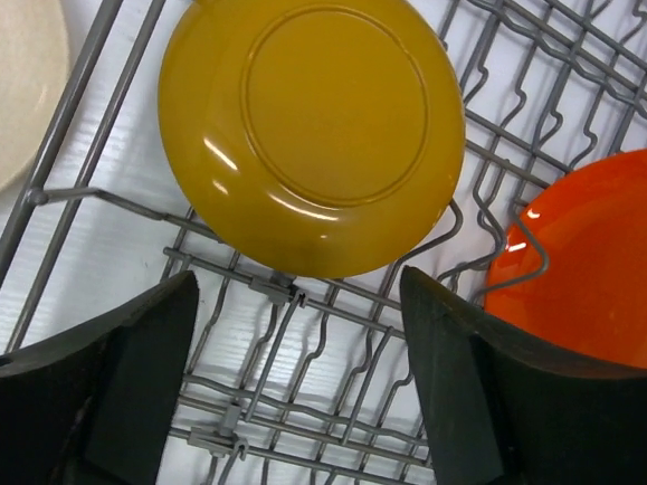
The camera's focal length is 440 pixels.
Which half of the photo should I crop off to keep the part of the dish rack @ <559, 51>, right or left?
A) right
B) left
B)
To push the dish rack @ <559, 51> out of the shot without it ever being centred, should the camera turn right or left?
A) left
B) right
A)
